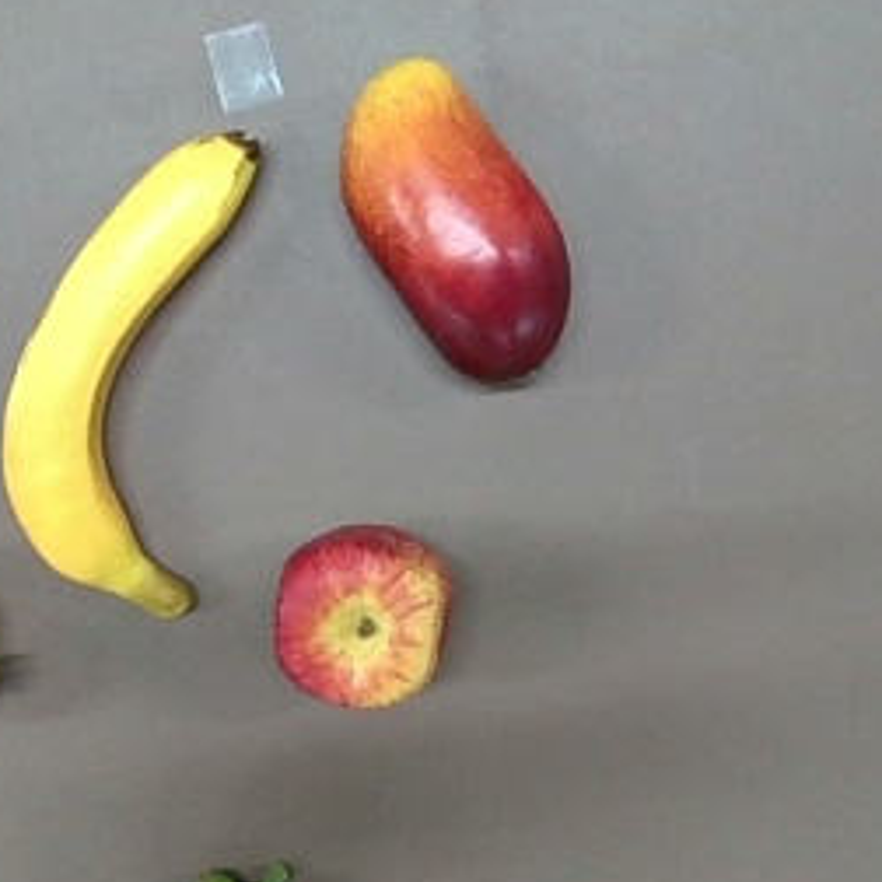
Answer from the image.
Q1. With the gripper opened to 0.1 m, will the apple located at (362, 617) fit between the fingers?
A1. yes

Q2. What's the camera depth reading for the banana?
A2. roughly 0.498 m

Q3. How far do you reckon the banana located at (173, 215) is from the apple located at (362, 617)?
A3. roughly 0.163 m

